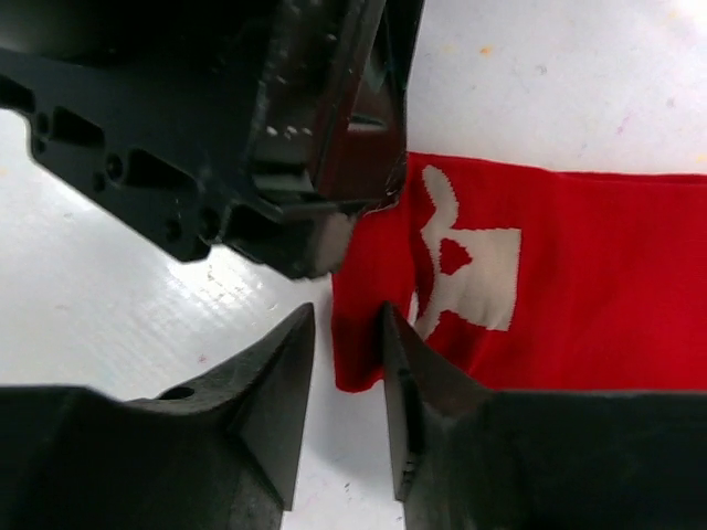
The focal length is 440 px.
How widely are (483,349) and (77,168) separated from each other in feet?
0.41

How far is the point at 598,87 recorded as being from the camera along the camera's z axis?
15.7 centimetres

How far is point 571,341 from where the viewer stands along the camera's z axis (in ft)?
0.49

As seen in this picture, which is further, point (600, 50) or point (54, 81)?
point (600, 50)

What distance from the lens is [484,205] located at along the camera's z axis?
0.489 ft

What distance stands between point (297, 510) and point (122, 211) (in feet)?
0.47

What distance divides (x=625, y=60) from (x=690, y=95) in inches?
1.08

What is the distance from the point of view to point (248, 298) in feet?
0.53

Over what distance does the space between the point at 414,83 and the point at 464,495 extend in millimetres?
143

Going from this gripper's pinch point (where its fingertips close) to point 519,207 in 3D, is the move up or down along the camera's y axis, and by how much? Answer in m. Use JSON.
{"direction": "up", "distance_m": 0.038}

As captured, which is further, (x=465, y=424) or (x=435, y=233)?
(x=435, y=233)

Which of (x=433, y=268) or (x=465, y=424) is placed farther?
(x=433, y=268)

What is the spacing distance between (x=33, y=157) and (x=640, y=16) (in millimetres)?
191

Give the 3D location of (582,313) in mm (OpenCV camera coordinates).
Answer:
(77, 18, 151)

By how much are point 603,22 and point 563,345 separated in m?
0.12

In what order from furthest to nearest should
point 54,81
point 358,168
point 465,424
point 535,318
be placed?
point 535,318 → point 358,168 → point 54,81 → point 465,424

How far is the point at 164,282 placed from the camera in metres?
0.16

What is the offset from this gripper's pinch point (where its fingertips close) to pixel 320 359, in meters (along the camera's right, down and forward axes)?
(-0.010, 0.018, 0.014)

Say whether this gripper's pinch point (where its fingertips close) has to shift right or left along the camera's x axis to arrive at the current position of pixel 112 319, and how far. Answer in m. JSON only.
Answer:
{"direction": "left", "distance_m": 0.089}

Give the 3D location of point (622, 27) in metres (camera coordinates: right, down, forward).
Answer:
(0.094, -0.085, 0.155)

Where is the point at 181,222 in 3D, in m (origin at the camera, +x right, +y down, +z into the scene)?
(-0.026, -0.006, 0.063)

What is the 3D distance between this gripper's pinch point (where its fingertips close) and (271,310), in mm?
31

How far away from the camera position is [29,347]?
0.16 m

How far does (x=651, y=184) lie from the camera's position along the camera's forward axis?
15.0 cm

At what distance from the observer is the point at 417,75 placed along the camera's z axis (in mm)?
156

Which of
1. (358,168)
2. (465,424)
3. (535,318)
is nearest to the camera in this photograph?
(465,424)

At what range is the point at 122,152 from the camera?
63 millimetres
